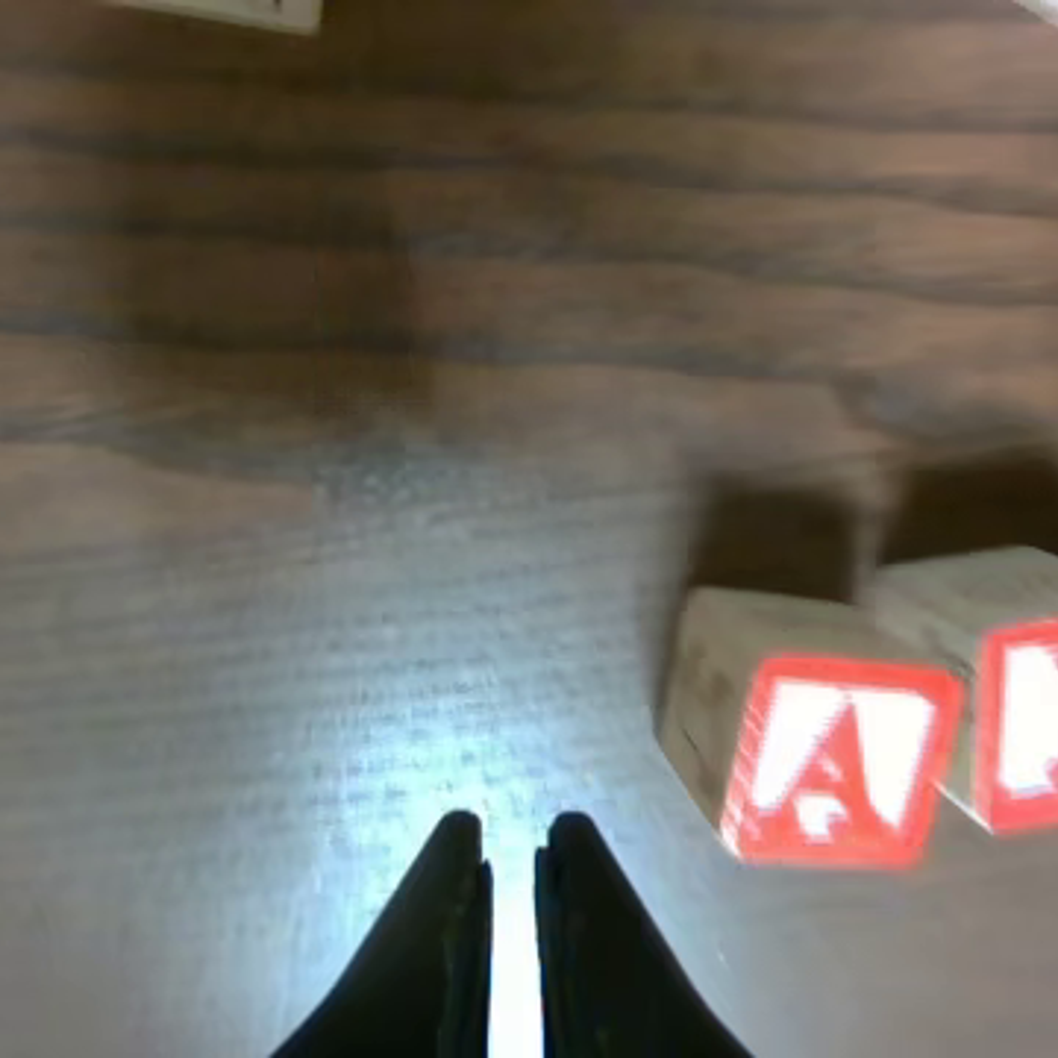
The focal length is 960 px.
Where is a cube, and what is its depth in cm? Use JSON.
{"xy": [809, 706], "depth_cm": 12.6}
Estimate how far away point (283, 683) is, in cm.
14.5
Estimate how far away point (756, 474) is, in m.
0.149
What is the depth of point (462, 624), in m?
0.147
